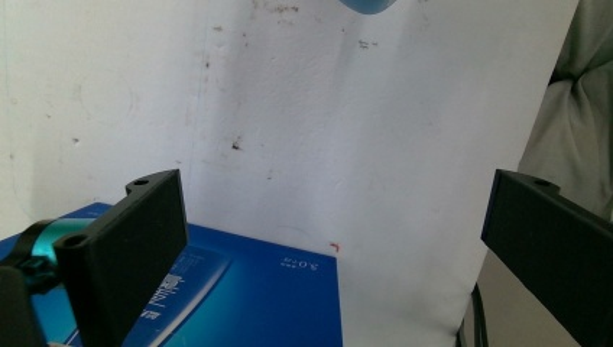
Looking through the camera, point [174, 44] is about 27.5 cm away.
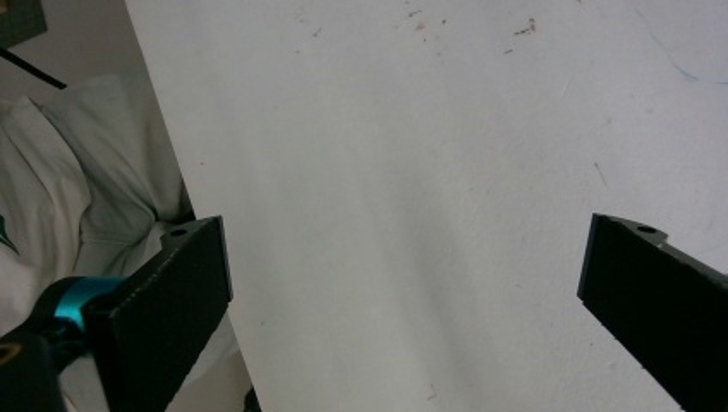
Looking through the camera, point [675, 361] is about 6.9 cm away.
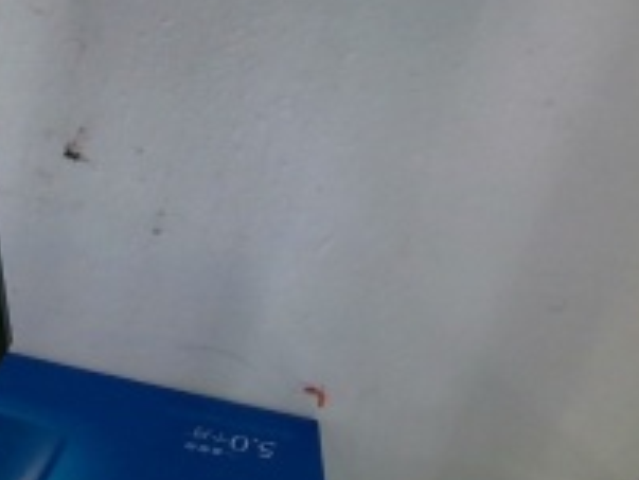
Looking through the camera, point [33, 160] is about 25.0 cm away.
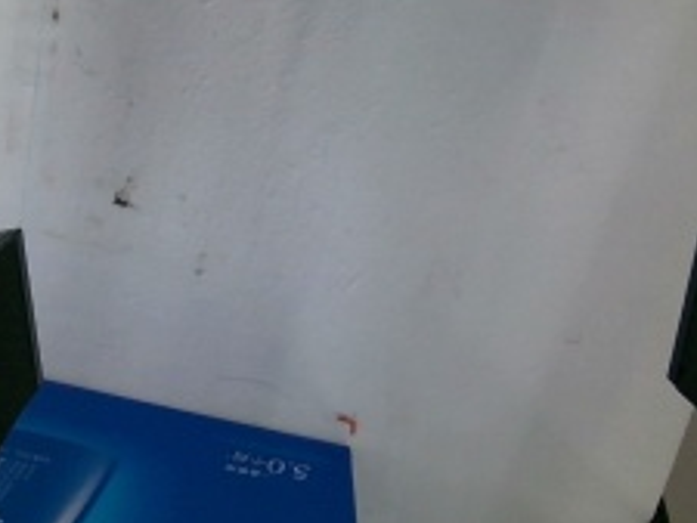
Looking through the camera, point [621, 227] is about 28.3 cm away.
